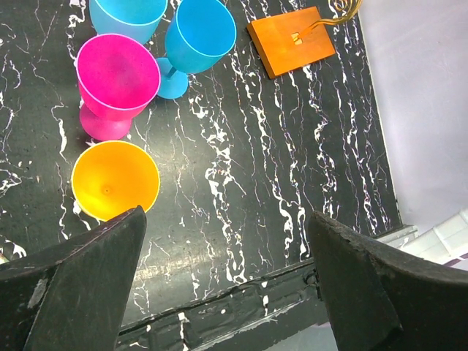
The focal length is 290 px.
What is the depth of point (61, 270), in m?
0.076
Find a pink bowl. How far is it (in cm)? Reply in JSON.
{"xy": [119, 74], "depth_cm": 35.9}
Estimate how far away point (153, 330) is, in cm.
44.1
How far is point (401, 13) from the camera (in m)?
0.736
